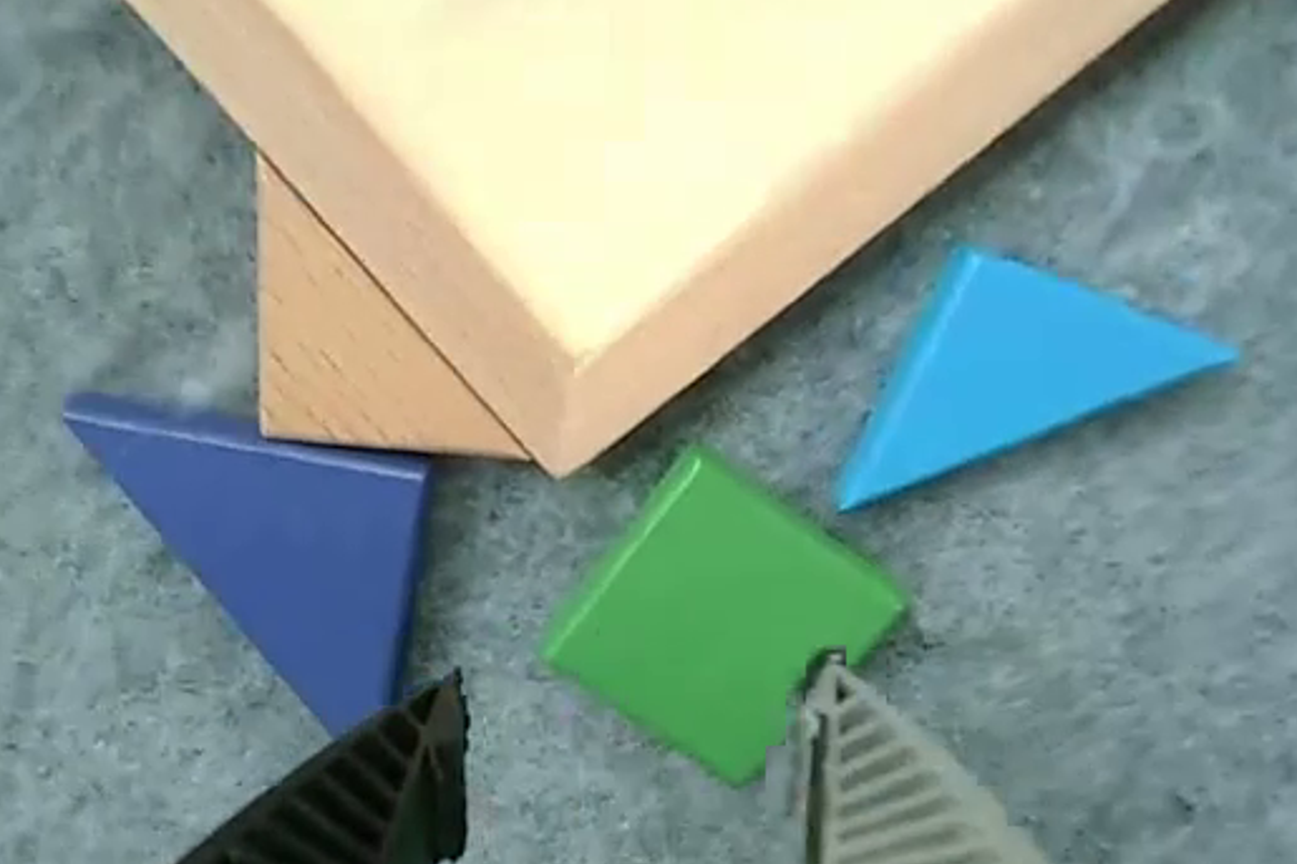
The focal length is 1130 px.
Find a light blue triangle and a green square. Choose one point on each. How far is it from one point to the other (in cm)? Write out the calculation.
Light blue triangle: pixel (1018, 353), depth ≈ 13.1 cm
Green square: pixel (693, 625), depth ≈ 14.5 cm
Offset in the image plane ≈ 4.8 cm
Depth offset = 14.5 - 13.1 = 1.4 cm
Distance = sqrt(offset in the image plane^2 + depth offset^2) = sqrt(4.8^2 + 1.4^2) = 5.0 cm
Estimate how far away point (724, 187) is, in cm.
13.4
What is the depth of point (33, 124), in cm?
14.0
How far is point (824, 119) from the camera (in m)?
0.13
